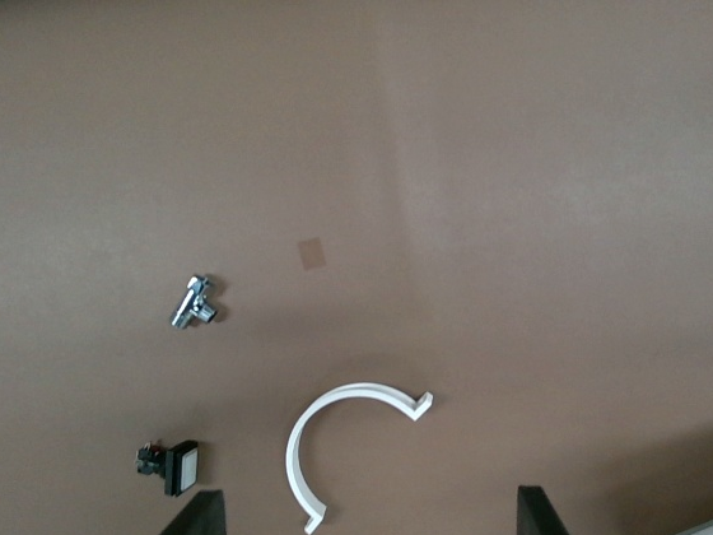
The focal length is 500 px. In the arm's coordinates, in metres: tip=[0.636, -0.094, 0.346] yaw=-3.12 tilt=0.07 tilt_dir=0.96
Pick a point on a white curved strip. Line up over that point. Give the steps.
White curved strip: at (296, 450)
Where the gripper would land: (408, 322)
Gap right in the image ≈ -0.124 m
Gap up in the image ≈ -0.134 m
Image right, in the arm's axes = (cos(yaw), sin(yaw)) = (cos(-3.12), sin(-3.12)) = (-1.000, -0.022)
Image up, in the arm's axes = (-sin(yaw), cos(yaw)) = (0.022, -1.000)
Move = gap right × image right + gap up × image up = -0.124 × (-1.000, -0.022) + (-0.134) × (0.022, -1.000) = (0.121, 0.137) m
New position = tip + move = (0.636, -0.094) + (0.121, 0.137) = (0.757, 0.043) m
Length of the move = √(0.121² + 0.137²) = 0.183 m
Lined up to begin with (within 0.02 m)? 0.183 ≥ 0.02, so no
